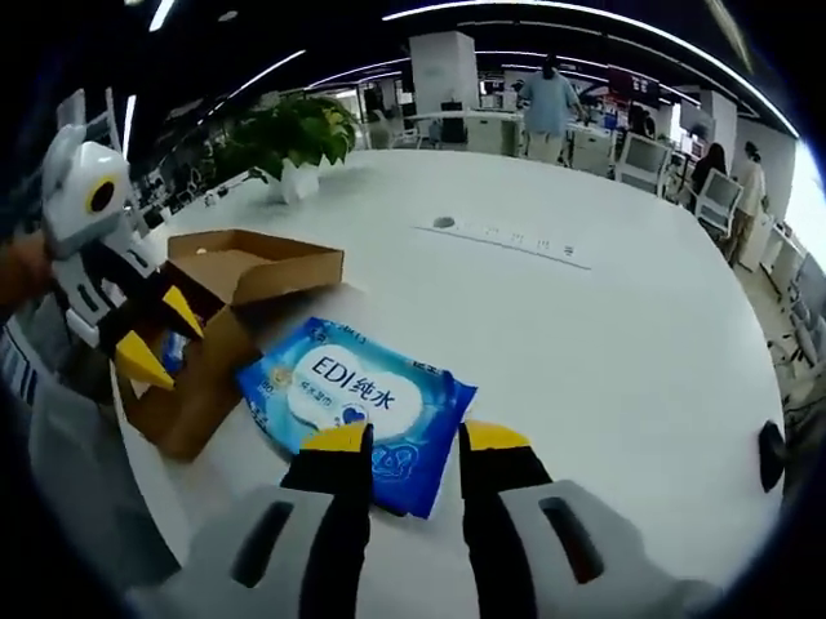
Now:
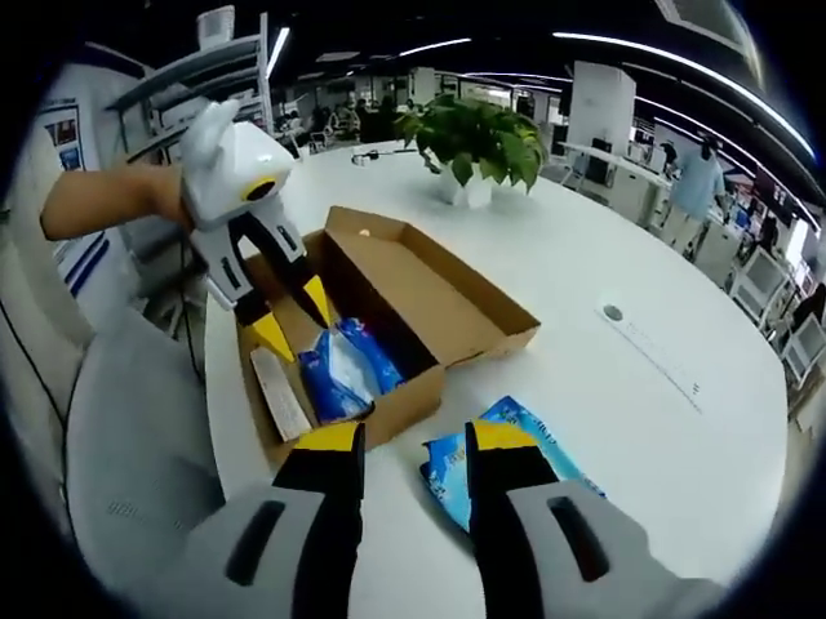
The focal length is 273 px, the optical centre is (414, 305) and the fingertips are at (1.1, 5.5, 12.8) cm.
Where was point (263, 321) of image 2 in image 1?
[127, 341]
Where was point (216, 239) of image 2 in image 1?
[71, 267]
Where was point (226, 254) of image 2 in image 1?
[82, 281]
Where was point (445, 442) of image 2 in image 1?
[254, 374]
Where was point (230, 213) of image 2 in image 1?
[81, 234]
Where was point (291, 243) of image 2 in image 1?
[142, 262]
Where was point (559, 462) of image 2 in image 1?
[375, 356]
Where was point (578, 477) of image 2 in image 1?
[402, 363]
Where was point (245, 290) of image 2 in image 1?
[103, 312]
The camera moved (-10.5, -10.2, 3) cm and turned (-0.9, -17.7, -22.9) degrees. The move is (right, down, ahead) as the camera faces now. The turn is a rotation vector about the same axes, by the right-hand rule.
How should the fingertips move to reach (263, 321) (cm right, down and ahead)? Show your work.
Match in image 1: (127, 341)
Lens distortion: too large to triangulate
Estimated depth ≈ 18.9 cm
Right of the camera ≈ -11.7 cm
Down from the camera ≈ 1.3 cm
Offset = (right, down, depth) - fingertips = (-11.7, 1.3, 18.9) - (1.1, 5.5, 12.8) = (-12.8, -4.2, 6.1) cm
If I closed now, would that point be between the fingertips? no
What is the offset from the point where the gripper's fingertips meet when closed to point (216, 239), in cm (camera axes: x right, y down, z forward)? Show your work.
Match in image 1: (71, 267)
Lens distortion: too large to triangulate
Estimated depth ≈ 15.8 cm
Right of the camera ≈ -14.6 cm
Down from the camera ≈ -4.9 cm
Offset = (right, down, depth) - fingertips = (-14.6, -4.9, 15.8) - (1.1, 5.5, 12.8) = (-15.7, -10.4, 3.0) cm
If I closed now, would that point be between the fingertips? no
